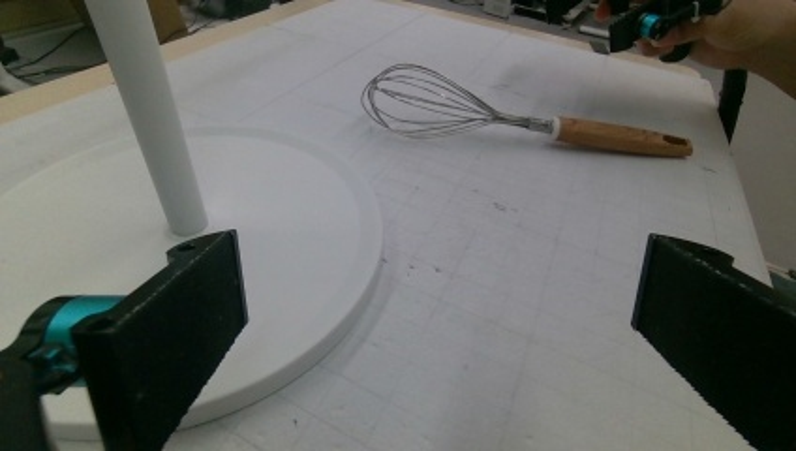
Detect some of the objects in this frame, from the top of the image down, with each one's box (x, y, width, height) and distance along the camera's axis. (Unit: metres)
- whisk with wooden handle: [360, 64, 333, 94], 0.379 m
- white round stand: [0, 128, 383, 312], 0.210 m

